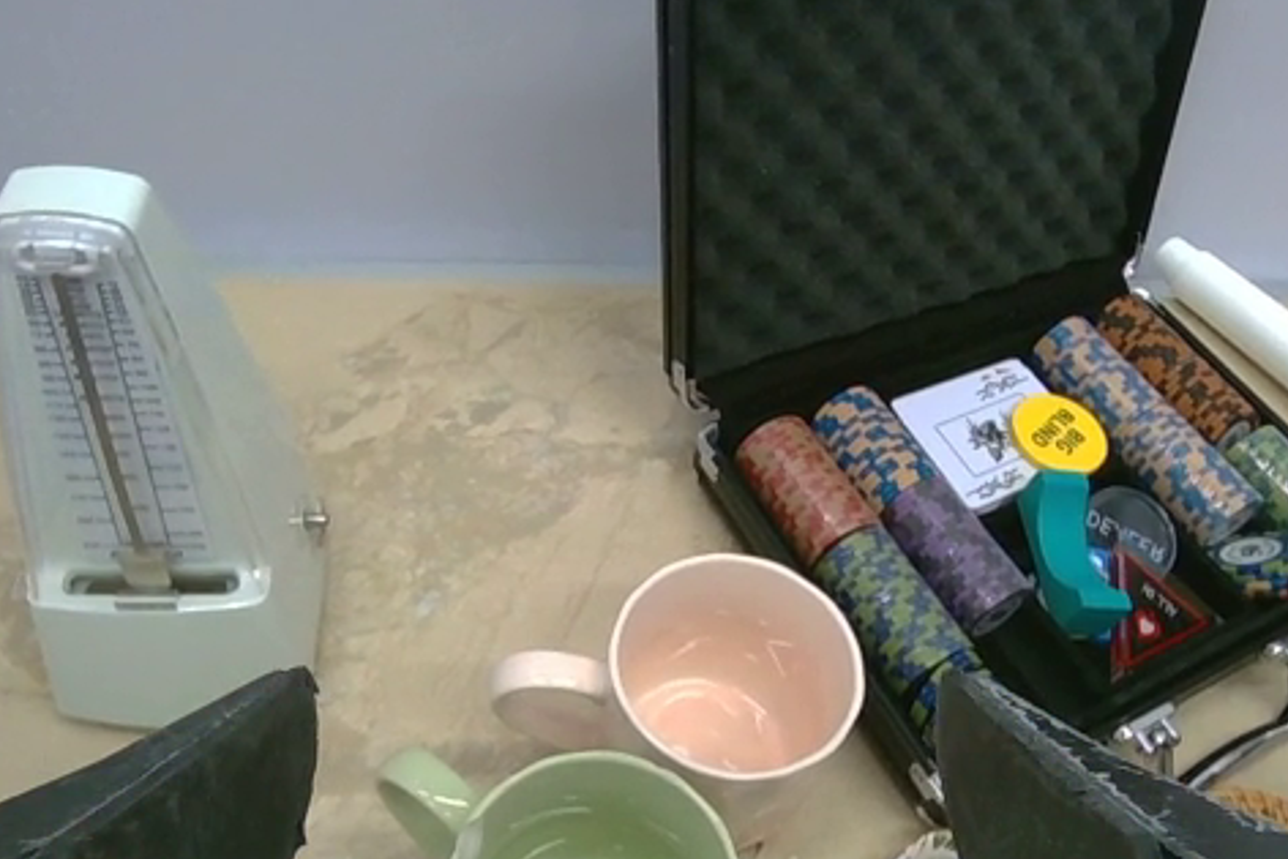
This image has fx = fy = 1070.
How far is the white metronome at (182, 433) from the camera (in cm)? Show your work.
Actual size ≈ 9.5 cm
Edges: (8, 459), (284, 419)
Apparent size = √((284 - 8)² + (459 - 419)²) = 279 px
Distance = focal length × actual size / apparent size = 1070 × 9.5 / 279 = 36.4 cm
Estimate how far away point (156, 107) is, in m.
0.524
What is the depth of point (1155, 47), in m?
0.532
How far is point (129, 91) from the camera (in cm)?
51.5
